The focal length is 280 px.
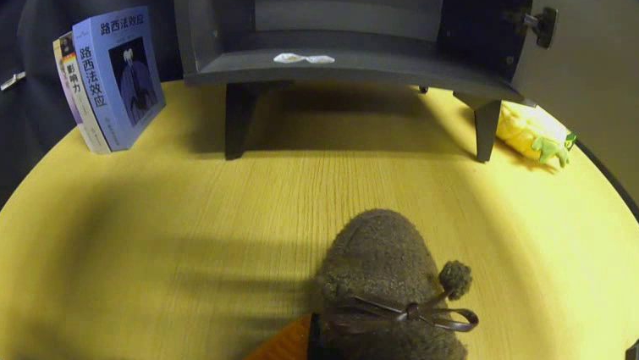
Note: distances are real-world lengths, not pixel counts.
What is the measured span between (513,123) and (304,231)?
34.3 cm

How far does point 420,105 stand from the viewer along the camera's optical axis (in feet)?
1.505

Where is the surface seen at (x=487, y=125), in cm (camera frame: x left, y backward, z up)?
(-21.2, -30.4, 8.5)

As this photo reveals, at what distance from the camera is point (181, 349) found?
0.149 meters

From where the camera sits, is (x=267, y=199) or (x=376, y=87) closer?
(x=267, y=199)

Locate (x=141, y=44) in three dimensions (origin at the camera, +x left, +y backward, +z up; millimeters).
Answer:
(298, -340, 269)

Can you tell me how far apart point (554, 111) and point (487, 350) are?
25.5cm

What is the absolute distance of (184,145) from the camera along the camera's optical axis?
345mm

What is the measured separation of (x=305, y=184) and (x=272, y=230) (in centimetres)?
7.2

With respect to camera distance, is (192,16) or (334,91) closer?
(192,16)

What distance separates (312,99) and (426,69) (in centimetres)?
23.1

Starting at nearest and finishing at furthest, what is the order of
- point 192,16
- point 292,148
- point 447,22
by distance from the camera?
point 192,16, point 292,148, point 447,22

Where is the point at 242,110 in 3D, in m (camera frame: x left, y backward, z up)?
(0.085, -0.291, 0.089)

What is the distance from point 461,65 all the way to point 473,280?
0.289 metres

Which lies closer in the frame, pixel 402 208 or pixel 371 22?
pixel 402 208

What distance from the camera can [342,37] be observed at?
370mm

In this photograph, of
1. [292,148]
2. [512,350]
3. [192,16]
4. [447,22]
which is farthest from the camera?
[447,22]

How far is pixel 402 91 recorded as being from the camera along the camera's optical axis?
0.500 metres

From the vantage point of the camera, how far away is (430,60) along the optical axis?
290 mm

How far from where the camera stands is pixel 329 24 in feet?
1.427

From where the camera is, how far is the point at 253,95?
0.930 ft

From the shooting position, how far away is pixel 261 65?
0.742 feet

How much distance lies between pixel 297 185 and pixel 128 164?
244 mm
